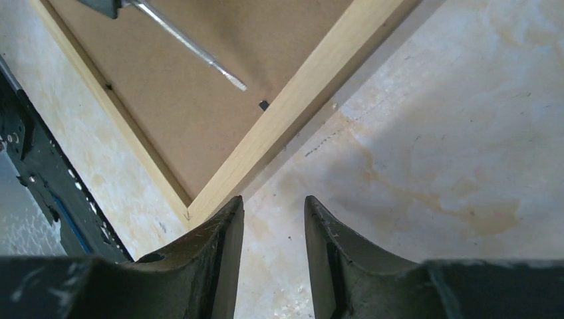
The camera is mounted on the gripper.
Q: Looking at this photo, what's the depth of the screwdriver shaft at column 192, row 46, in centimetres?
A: 14.5
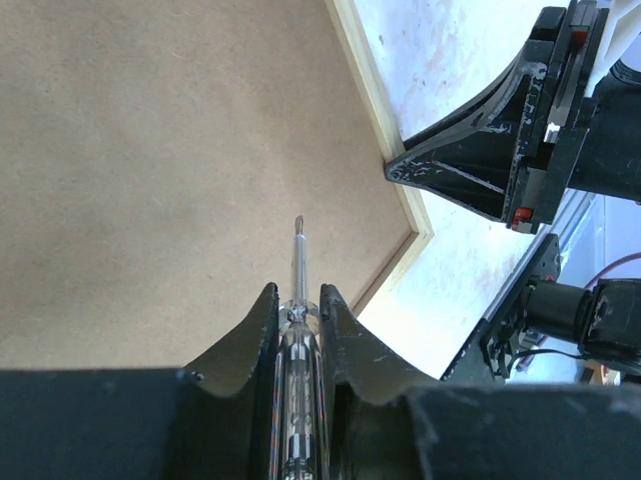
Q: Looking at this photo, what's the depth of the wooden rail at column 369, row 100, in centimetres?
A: 27.9
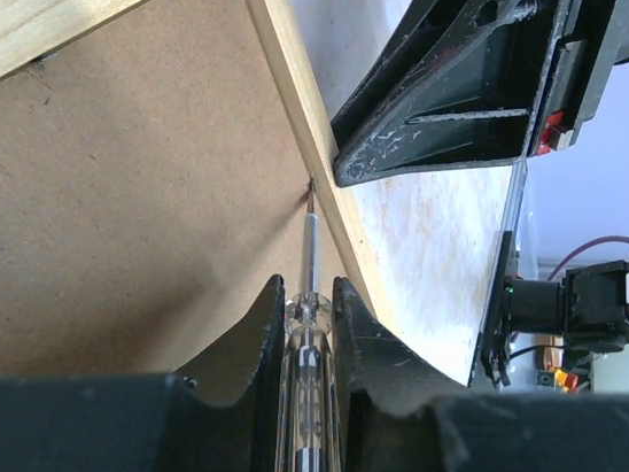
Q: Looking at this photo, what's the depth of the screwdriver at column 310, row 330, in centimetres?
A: 11.7
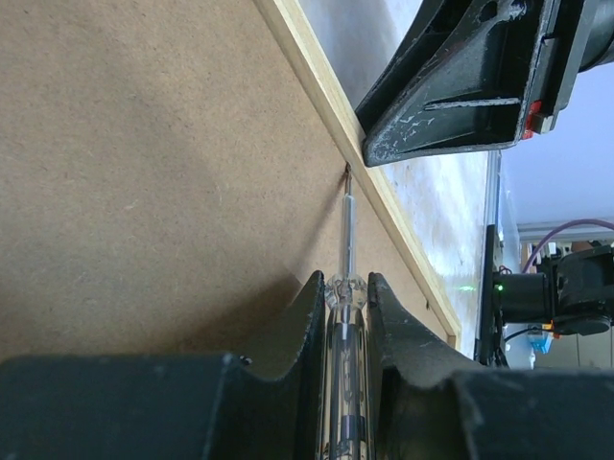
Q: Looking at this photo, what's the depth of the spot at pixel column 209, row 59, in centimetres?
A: 13.5
